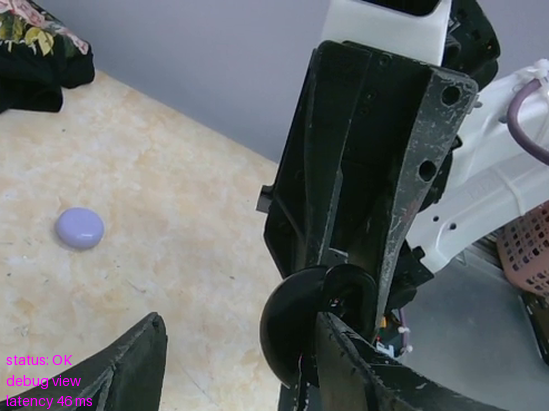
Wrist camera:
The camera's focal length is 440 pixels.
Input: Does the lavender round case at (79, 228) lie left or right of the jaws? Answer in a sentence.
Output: It's left for the lavender round case at (79, 228).
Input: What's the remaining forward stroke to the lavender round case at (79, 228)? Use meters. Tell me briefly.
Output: Still 0.248m.
